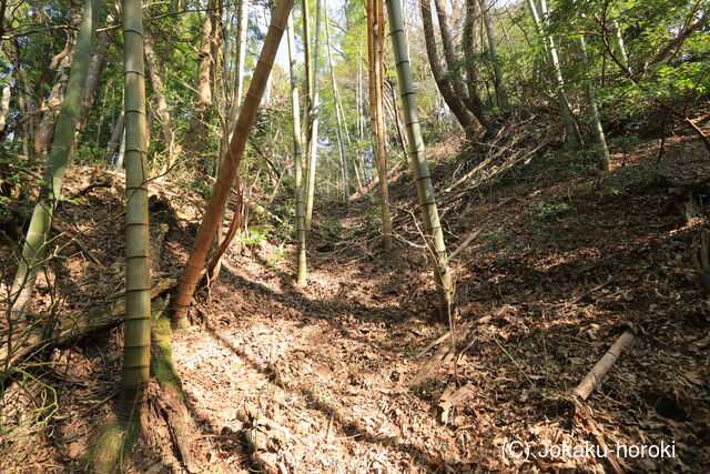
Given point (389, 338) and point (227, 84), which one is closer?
point (389, 338)

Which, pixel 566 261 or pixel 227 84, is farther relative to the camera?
pixel 227 84

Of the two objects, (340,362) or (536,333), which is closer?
(536,333)

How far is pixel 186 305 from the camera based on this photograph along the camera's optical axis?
2943 millimetres

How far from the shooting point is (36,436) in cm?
162

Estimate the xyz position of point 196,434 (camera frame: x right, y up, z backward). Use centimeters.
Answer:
(-101, -126, -201)

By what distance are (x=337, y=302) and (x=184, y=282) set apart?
6.52 ft

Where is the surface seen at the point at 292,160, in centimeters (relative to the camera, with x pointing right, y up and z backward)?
(-114, 139, -574)

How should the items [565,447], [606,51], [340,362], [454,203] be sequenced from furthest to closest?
[454,203] > [606,51] > [340,362] > [565,447]

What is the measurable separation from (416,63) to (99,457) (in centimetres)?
1655

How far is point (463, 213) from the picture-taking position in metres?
5.52

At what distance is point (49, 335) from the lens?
6.34 feet

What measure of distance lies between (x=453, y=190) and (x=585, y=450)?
5031mm

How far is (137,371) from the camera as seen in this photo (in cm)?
184

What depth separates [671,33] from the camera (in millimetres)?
3400

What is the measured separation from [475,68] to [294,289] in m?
5.87

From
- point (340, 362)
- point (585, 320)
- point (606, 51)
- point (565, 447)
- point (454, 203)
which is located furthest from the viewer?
point (454, 203)

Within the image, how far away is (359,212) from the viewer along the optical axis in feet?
27.9

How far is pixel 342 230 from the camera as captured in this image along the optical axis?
711 cm

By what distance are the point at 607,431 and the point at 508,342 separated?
0.89 metres

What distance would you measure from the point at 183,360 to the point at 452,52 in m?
7.56

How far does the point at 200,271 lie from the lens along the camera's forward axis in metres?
2.73

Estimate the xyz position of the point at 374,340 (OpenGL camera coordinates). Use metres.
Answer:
(0.20, -1.07, -3.26)
